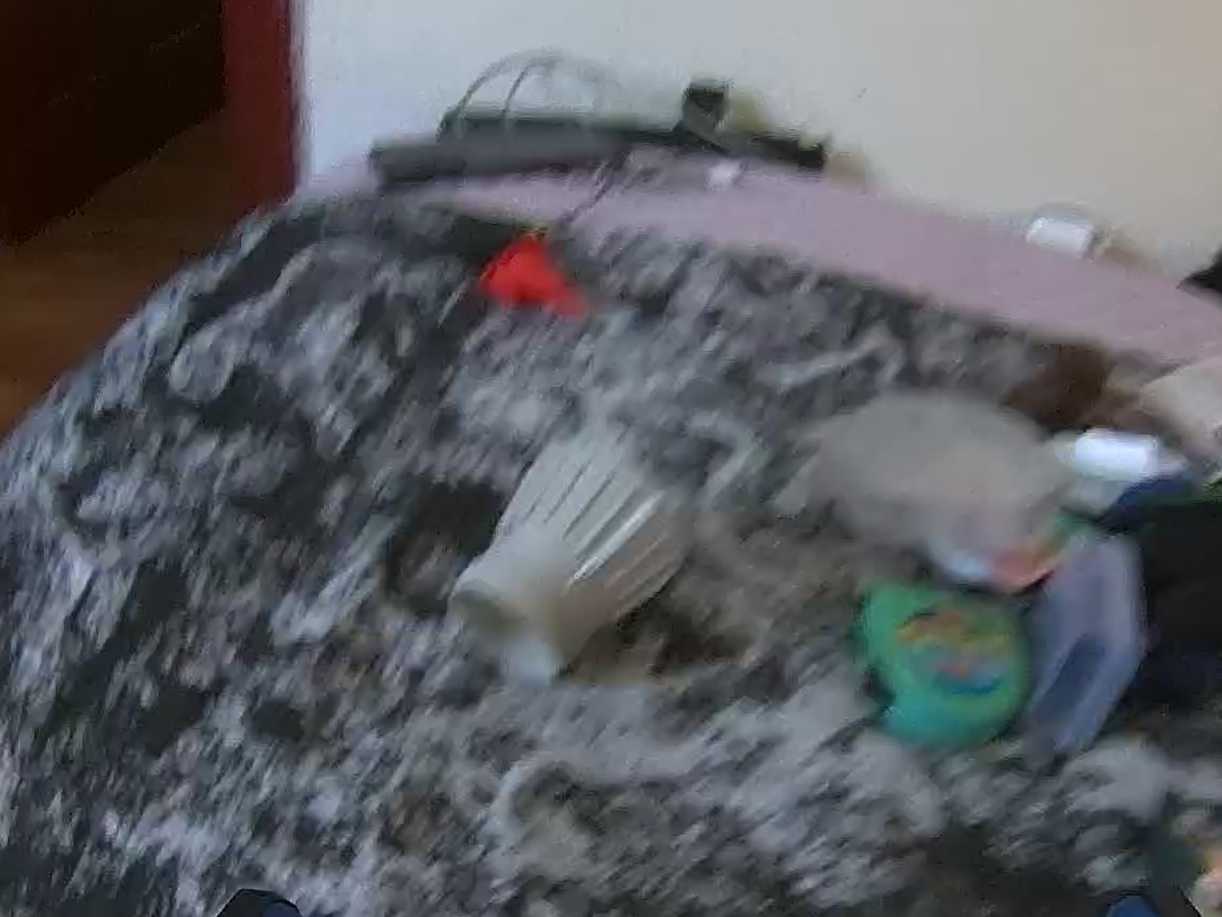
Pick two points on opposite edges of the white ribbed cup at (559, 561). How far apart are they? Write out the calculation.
Real size ≈ 7.8 cm
Opposite edges: (488, 633), (648, 472)
Size in pixels = √((648 - 488)² + (633 - 472)²) = 227 px
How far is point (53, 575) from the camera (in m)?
0.283
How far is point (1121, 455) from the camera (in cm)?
37.3
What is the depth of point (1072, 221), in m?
0.654
